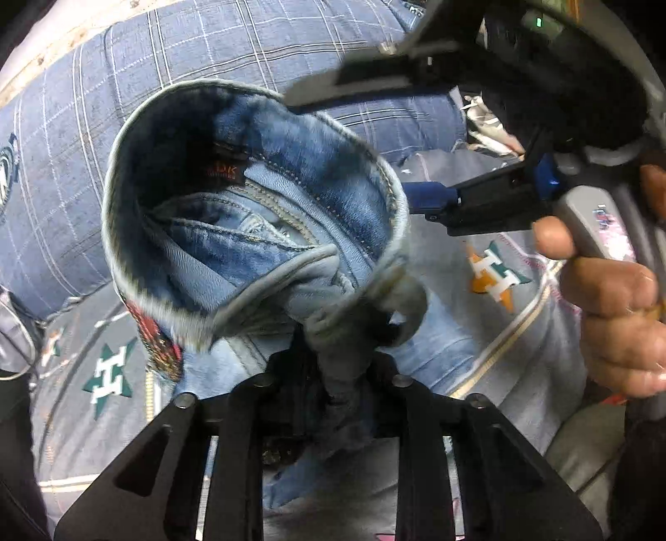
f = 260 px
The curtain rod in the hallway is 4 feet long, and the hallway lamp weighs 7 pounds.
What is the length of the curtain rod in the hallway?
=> The curtain rod in the hallway is 4 feet long.
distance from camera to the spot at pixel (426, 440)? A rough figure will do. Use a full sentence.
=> From the lens, the spot at pixel (426, 440) is about 2 inches away.
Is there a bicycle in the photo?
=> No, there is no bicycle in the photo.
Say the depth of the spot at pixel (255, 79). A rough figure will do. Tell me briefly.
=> The depth of the spot at pixel (255, 79) is 12 inches.
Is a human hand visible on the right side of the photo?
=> Yes, a hand is visible.
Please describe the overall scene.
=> A black gripper extends into view from the bottom of the photo, in front of a bunched piece of blue denim. Grey fabric with star shapes bearing the letter H lies beneath, and a blue fabric with thin pale lines lies behind. On the right, a hand holds a dark, grey-accented handheld device.
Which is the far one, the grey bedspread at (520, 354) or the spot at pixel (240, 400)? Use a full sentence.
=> In this photo, of the grey bedspread at (520, 354) and the spot at pixel (240, 400), the more distant one is the grey bedspread at (520, 354).
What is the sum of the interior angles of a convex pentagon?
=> The interior angles of a convex pentagon sum to 540 degrees.
